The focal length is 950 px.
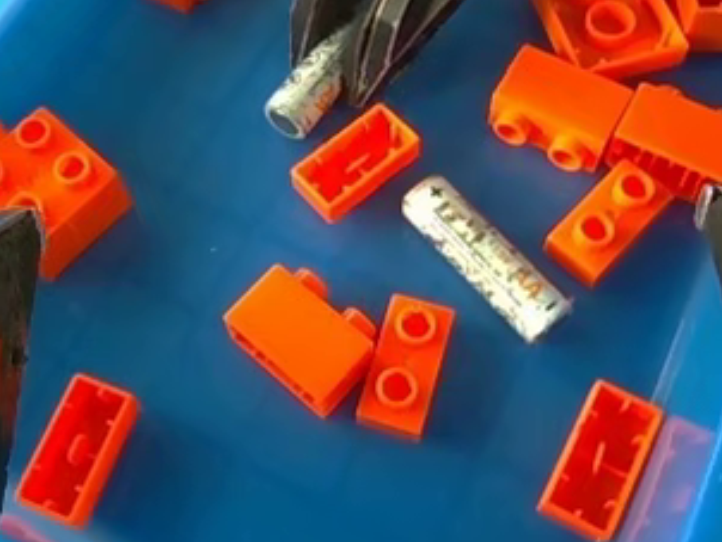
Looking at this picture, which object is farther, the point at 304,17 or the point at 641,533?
the point at 304,17

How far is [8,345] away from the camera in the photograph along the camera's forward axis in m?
0.09

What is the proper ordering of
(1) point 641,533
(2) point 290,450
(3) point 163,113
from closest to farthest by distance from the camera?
1. (1) point 641,533
2. (2) point 290,450
3. (3) point 163,113

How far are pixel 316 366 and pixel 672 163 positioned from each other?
0.315ft

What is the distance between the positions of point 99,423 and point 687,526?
12.3cm

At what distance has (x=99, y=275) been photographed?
0.24 m

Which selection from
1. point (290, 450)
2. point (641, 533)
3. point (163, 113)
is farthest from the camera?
point (163, 113)

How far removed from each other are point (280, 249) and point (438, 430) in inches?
2.30

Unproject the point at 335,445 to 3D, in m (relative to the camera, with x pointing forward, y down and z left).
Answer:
(0.217, 0.039, 0.006)

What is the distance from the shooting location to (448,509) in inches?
8.31

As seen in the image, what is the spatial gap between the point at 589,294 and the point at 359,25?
0.09 m

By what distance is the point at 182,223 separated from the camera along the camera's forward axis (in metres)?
0.24

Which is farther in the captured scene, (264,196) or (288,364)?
(264,196)

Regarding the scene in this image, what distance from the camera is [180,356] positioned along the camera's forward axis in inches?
8.92

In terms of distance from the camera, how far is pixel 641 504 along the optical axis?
0.640 ft

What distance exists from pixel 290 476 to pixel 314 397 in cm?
2.0

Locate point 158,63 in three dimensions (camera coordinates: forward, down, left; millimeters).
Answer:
(260, -59, 57)

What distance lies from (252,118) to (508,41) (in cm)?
7.2

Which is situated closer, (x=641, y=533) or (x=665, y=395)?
(x=641, y=533)

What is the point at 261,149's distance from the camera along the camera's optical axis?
0.25m

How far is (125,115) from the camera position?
25.4 centimetres

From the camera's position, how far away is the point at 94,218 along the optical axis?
233 mm

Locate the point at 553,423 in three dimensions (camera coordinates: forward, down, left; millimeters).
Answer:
(217, 33, -42)
